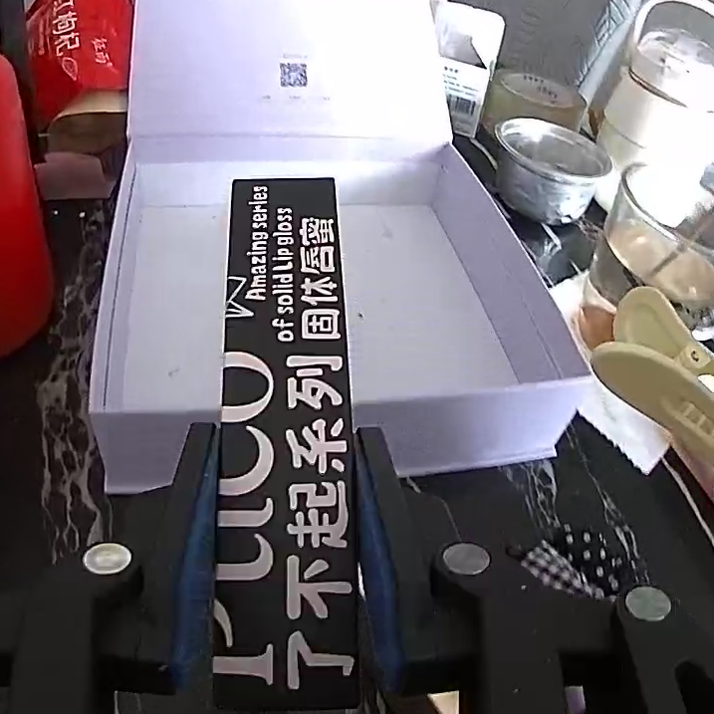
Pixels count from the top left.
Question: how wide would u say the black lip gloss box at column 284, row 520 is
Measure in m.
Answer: Something like 0.025 m.

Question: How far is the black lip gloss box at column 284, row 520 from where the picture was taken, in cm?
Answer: Close to 10.2 cm.

